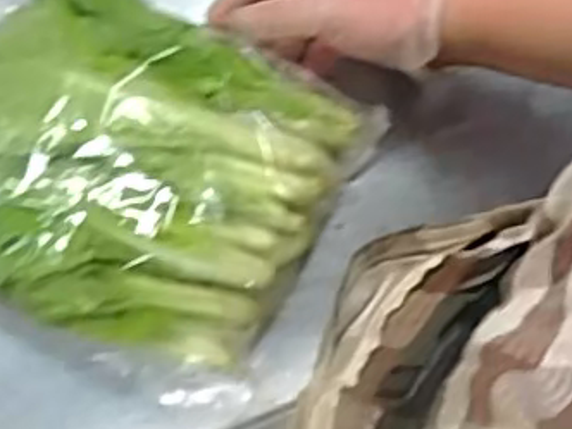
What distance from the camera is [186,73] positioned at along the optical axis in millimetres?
551

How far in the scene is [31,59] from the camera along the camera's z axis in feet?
1.781

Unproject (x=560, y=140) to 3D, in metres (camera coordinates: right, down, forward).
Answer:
(0.166, -0.045, 0.610)

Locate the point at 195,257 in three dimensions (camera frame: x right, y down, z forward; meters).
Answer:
(-0.050, 0.024, 0.531)

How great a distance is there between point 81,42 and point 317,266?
0.192 meters

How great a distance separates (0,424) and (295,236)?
0.205 meters

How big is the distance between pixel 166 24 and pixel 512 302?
29.1 centimetres

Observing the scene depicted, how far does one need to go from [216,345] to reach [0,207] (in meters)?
0.144

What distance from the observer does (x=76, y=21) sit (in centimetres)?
55.4

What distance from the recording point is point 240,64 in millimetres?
559

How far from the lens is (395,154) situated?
61.3 centimetres

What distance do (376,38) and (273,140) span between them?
0.079 meters

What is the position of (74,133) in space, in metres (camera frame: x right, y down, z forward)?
(-0.116, -0.044, 0.523)

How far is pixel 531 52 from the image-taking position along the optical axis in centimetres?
51.5

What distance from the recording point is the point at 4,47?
1.792 feet

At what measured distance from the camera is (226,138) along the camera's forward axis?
55.1cm

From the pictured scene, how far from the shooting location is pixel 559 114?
607mm
